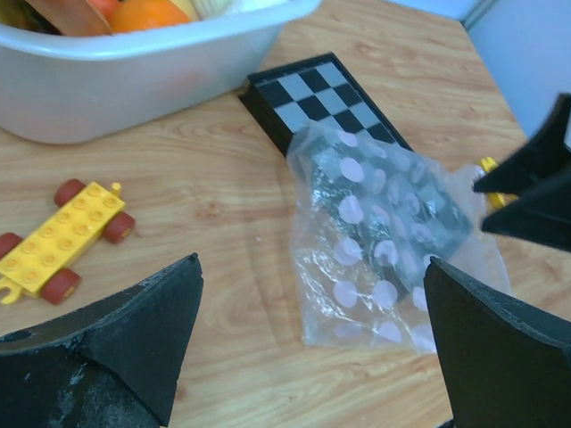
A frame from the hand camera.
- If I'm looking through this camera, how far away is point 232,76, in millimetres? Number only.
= 426
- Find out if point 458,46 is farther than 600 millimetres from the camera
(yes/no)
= yes
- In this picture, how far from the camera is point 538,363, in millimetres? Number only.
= 70
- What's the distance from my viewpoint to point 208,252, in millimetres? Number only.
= 379
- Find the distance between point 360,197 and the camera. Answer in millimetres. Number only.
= 398
